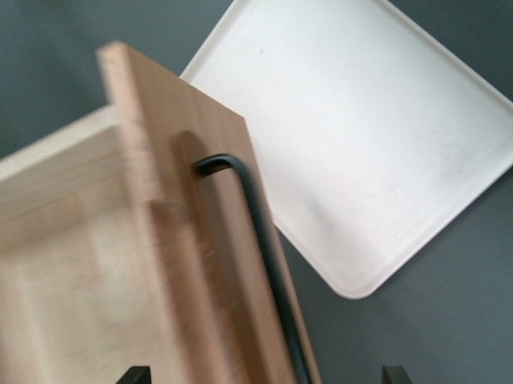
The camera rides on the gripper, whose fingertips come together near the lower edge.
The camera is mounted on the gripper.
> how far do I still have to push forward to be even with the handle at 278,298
The handle at 278,298 is 56 millimeters ahead.
